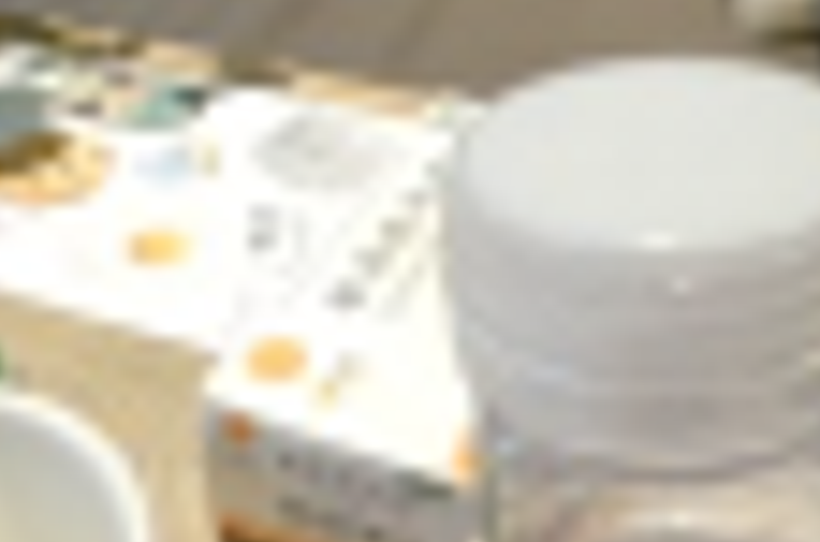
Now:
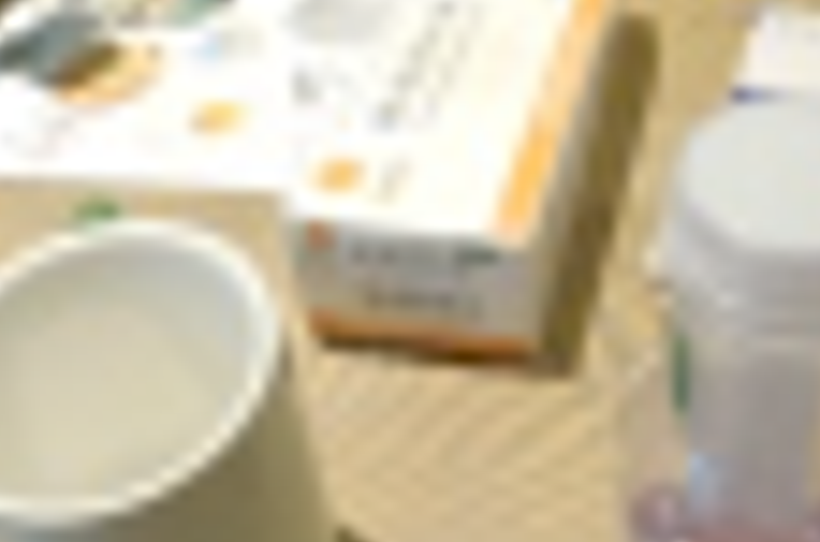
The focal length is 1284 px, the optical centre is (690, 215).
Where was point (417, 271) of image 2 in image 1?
[348, 494]
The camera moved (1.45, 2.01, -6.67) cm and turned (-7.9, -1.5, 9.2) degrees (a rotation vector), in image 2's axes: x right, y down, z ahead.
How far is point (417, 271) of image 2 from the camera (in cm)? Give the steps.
Match in image 1: (348, 494)
Lens distortion: too large to triangulate
Estimated depth: about 36.4 cm
